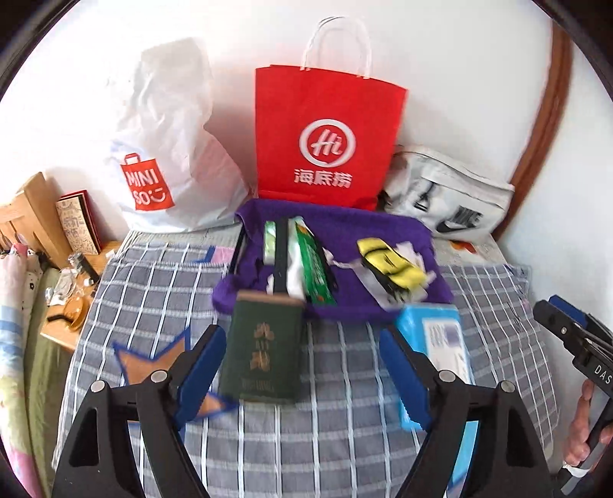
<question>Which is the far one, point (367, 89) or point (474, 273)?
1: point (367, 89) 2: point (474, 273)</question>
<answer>2</answer>
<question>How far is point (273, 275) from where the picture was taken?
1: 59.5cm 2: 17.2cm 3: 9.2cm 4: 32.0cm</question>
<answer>4</answer>
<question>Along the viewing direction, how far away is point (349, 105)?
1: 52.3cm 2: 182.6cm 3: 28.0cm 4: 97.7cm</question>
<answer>3</answer>
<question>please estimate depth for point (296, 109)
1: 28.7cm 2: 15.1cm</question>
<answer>1</answer>
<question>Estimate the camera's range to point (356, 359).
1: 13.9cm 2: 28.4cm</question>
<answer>2</answer>
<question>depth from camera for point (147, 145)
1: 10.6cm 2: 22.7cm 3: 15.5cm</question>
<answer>2</answer>
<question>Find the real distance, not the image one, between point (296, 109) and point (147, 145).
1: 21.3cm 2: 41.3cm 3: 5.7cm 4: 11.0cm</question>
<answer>1</answer>
